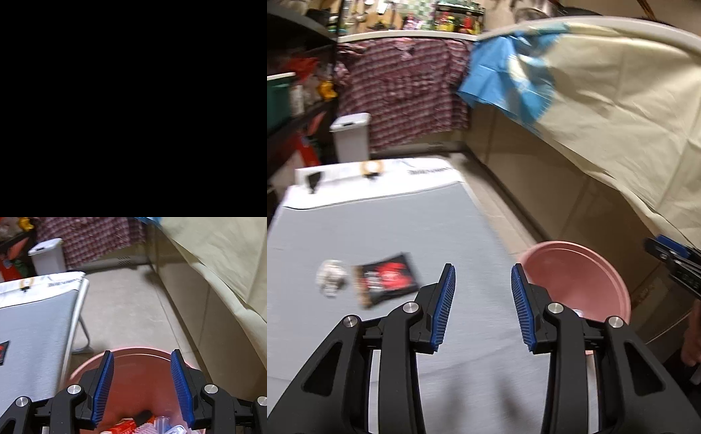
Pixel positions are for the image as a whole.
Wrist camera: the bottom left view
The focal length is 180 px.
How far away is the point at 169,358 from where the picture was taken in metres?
0.33

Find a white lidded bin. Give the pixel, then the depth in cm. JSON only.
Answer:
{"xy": [48, 256], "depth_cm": 99.2}

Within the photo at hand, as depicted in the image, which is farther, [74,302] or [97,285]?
[97,285]

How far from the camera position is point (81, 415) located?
2.58 inches

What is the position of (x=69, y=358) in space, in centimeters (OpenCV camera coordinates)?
(-11.6, 6.0, 31.0)

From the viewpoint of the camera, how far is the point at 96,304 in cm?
101.2

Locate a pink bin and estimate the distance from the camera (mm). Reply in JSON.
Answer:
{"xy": [142, 357], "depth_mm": 353}

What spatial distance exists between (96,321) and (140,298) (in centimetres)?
28.4

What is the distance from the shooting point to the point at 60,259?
3.631ft

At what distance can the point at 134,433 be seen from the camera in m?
0.37

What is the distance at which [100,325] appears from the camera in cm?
86.4

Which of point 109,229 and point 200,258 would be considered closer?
point 200,258

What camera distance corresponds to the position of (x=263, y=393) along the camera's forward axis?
0.22 m

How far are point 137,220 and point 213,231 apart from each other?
1030 mm

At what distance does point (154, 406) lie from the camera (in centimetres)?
43.2

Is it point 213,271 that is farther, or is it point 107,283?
point 107,283

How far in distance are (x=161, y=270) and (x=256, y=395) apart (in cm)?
79.2

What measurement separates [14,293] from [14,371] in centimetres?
35.4

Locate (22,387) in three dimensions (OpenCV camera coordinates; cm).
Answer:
(-18.1, 10.5, 24.3)
